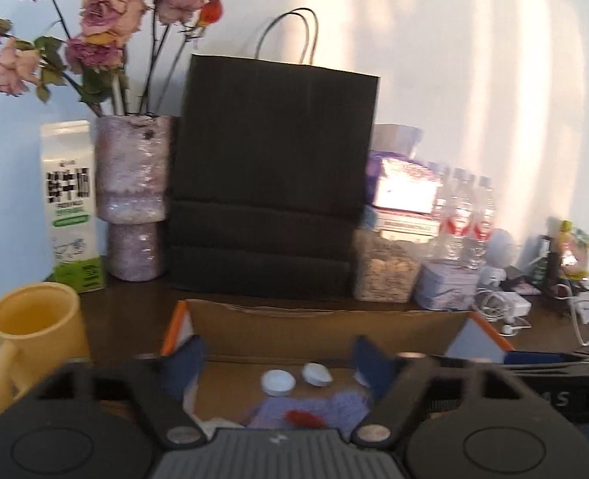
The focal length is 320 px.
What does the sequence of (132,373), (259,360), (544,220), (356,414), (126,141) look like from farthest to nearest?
1. (544,220)
2. (126,141)
3. (259,360)
4. (356,414)
5. (132,373)

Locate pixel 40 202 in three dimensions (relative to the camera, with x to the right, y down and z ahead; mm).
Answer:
(-483, -81, 478)

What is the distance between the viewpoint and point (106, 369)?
0.250ft

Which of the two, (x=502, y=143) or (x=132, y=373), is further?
(x=502, y=143)

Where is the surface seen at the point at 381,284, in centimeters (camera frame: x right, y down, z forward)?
(13.4, 6.7, 48.0)

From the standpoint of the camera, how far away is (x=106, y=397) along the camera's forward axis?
70 millimetres

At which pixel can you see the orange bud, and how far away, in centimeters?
[210, 12], 24.8 centimeters

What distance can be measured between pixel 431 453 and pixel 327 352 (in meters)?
0.288

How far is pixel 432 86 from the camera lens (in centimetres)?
51.1

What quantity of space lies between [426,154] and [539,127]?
34.4cm

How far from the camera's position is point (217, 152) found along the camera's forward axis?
40.3cm

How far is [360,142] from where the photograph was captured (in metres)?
0.409

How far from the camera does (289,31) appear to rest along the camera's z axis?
453 millimetres

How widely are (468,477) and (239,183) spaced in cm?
41.0

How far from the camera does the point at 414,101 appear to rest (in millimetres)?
517

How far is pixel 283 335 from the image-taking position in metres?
0.311

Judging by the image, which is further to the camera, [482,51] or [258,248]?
[482,51]

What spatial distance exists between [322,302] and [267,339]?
178mm
